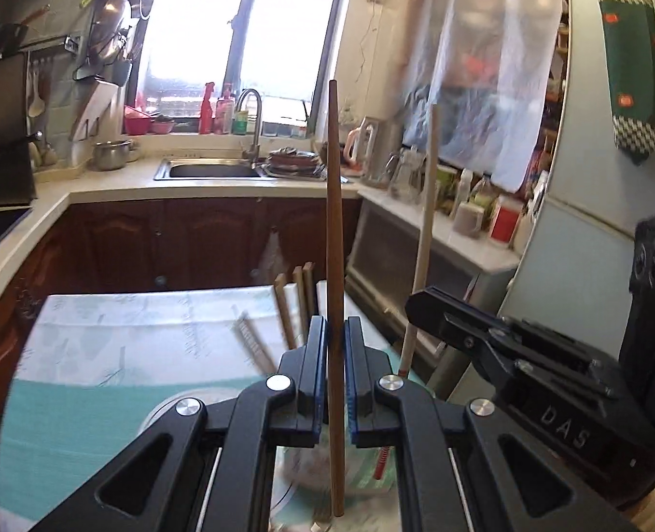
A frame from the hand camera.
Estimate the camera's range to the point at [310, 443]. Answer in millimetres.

~70 millimetres

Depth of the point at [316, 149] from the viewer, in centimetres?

~148.9 centimetres

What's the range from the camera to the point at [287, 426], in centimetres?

~6.9 centimetres

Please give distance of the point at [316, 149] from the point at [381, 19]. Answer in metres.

~0.922 metres

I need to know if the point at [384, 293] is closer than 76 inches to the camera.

yep

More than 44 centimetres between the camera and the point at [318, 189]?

yep

